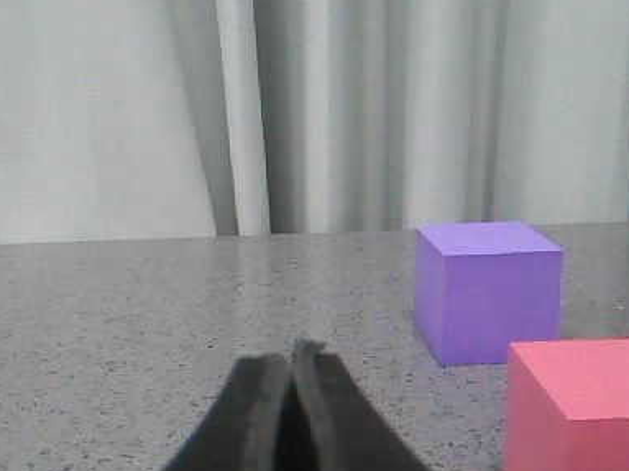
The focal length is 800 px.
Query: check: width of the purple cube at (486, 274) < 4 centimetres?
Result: no
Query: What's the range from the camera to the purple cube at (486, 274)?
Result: 40.3 centimetres
